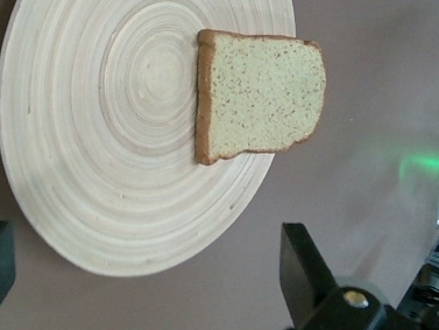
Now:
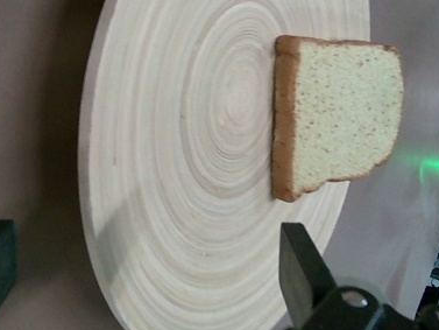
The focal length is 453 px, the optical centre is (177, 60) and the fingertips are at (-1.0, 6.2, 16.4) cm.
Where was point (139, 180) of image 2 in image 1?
[55, 129]
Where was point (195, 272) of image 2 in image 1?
[110, 207]
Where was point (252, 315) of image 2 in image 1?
[164, 249]
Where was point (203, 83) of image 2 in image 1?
[121, 63]
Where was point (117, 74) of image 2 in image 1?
[28, 50]
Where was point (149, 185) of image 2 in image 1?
[65, 136]
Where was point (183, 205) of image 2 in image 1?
[101, 155]
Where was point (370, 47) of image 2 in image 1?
[289, 41]
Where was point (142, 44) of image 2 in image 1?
[55, 31]
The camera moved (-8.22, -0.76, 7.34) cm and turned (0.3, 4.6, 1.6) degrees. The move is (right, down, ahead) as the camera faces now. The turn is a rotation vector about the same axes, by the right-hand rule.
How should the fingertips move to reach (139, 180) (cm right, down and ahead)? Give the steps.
Same point in image 1: (55, 129)
Lens distortion: small
With the camera's turn undone = (55, 129) rotated by (-0.3, -4.6, -1.6) degrees = (17, 137)
Disparity in x = 17 - 139 = -122 px
Pixels from centre = 17 - 177 = -160 px
Depth = (focal length * move right - pixels from centre * move ahead) / disparity = (453 * (-8.22) - (-160) * 7.34) / (-122) = (-3723.66 - (-1174.4)) / (-122) = -2549.26 / (-122) = 20.9 cm
Right of the camera = (x - centre x) * depth / focal length = (139 - 177) * 20.9 / 453 = -1.8 cm
Down from the camera = (y - centre y) * depth / focal length = (180 - 60) * 20.9 / 453 = 5.5 cm
From the fingertips = (right, down, depth) - fingertips = (-1.8, 5.5, 20.9) - (-1.0, 6.2, 16.4) = (-0.8, -0.7, 4.5) cm
If I closed now, would that point be between the fingertips? no
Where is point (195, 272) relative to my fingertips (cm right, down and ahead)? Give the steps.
Same point in image 1: (110, 207)
Lens distortion: small
With the camera's turn undone = (110, 207) rotated by (-0.3, -4.6, -1.6) degrees = (76, 214)
Disparity in x = 76 - 195 = -119 px
Pixels from centre = 76 - 177 = -101 px
Depth = (focal length * move right - pixels from centre * move ahead) / disparity = (453 * (-8.22) - (-101) * 7.34) / (-119) = (-3723.66 - (-741.34)) / (-119) = -2982.32 / (-119) = 25.1 cm
Right of the camera = (x - centre x) * depth / focal length = (195 - 177) * 25.1 / 453 = 1.0 cm
Down from the camera = (y - centre y) * depth / focal length = (272 - 60) * 25.1 / 453 = 11.7 cm
From the fingertips = (right, down, depth) - fingertips = (1.0, 11.7, 25.1) - (-1.0, 6.2, 16.4) = (2.0, 5.5, 8.7) cm
If I closed now, would that point be between the fingertips? no
